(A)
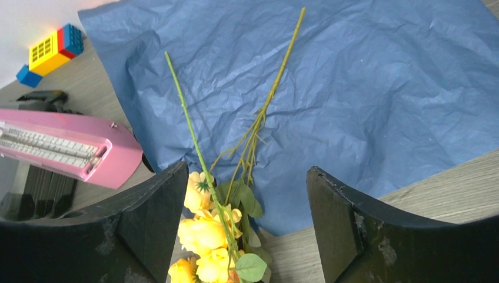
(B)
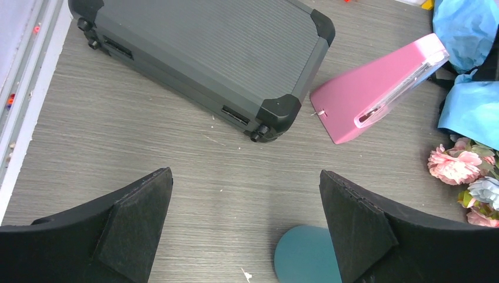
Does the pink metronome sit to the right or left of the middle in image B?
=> Right.
